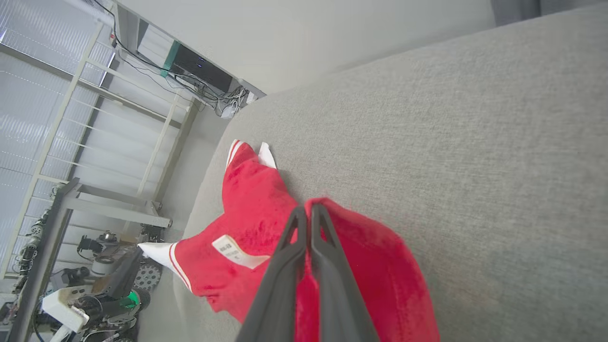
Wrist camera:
* **depth reading for the surface at (x=68, y=47):** 6 ft
* **depth reading for the surface at (x=319, y=94):** 1 ft
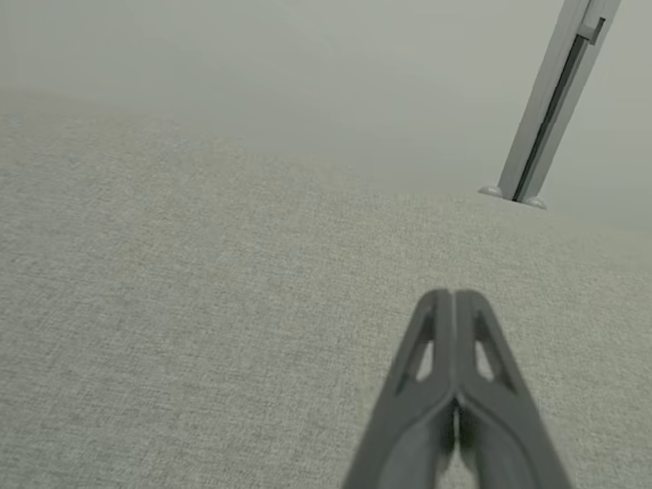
* **depth reading for the surface at (x=0, y=221):** 1 ft
